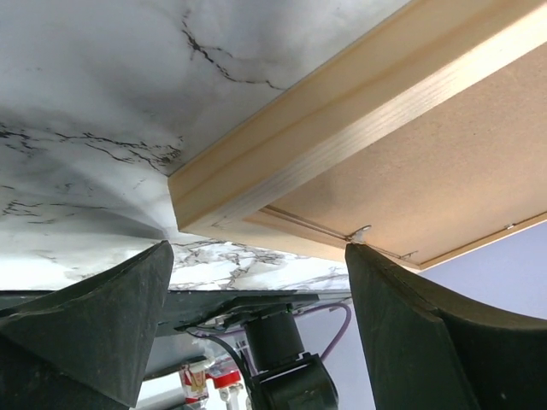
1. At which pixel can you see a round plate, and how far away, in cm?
I don't see any round plate in this image.
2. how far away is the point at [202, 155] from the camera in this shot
10.2 cm
